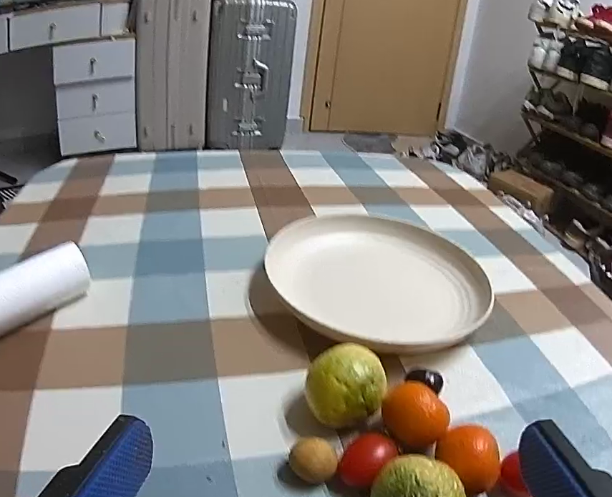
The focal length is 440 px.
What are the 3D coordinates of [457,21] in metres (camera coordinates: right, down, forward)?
(0.897, -1.418, 2.335)

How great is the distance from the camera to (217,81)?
172.5cm

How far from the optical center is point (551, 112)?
62.49 inches

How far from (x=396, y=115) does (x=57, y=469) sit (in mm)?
2651

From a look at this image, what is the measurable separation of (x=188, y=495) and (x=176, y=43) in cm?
175.7

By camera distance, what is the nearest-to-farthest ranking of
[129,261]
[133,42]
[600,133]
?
[129,261] < [600,133] < [133,42]

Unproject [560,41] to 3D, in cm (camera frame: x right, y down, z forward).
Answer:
(102.9, -89.2, 145.8)

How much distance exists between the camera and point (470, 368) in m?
0.309

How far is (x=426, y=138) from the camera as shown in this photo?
2.706 metres

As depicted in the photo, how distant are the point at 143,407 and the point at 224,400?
0.178 feet

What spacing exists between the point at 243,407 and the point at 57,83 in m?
1.778

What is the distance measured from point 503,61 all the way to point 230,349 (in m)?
2.460

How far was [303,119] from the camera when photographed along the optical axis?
244.6cm

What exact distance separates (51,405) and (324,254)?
28.3cm

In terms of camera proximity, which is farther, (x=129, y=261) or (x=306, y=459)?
(x=129, y=261)

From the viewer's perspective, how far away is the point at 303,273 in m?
0.402

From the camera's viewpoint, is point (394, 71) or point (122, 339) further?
point (394, 71)

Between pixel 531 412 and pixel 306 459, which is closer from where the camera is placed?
pixel 306 459

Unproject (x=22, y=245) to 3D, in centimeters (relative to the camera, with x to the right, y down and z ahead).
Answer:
(-32.5, -1.1, 42.9)

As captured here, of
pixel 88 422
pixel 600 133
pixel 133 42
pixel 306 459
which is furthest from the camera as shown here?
pixel 133 42

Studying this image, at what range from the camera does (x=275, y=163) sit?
0.697 meters

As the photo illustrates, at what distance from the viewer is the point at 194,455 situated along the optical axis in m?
0.230

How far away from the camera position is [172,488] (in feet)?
0.680
